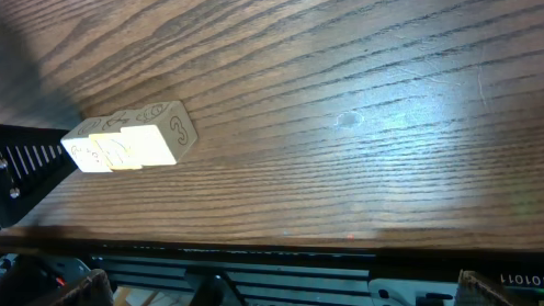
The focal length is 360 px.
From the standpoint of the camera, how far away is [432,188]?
0.207m

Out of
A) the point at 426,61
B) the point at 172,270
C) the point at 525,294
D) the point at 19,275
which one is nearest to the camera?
the point at 426,61

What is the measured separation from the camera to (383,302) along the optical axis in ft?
0.844

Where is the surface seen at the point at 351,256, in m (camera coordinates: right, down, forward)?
(0.054, 0.070, 0.240)

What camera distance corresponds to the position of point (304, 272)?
0.272m

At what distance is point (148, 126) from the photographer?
0.696 ft

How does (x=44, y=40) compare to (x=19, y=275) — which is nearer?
(x=44, y=40)

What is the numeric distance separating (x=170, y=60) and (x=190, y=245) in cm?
18.9

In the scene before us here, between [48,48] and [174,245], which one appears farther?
[174,245]

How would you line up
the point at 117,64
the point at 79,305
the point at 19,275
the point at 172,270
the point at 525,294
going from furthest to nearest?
1. the point at 19,275
2. the point at 172,270
3. the point at 117,64
4. the point at 525,294
5. the point at 79,305

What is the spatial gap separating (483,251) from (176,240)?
0.847ft

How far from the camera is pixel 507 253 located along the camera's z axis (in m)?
0.206

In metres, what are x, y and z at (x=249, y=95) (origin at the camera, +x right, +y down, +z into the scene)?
(-0.013, -0.033, 0.210)

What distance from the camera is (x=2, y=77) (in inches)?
10.89

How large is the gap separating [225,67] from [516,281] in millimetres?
204

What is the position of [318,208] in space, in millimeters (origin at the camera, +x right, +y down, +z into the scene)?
(33, 40, 250)

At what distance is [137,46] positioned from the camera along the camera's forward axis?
216mm

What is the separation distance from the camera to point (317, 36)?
6.89 inches

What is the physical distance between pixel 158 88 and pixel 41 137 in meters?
0.092

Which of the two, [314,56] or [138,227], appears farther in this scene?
[138,227]

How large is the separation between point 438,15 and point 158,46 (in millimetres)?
150

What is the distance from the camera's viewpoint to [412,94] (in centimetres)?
17.6

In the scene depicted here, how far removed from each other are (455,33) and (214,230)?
0.778 ft
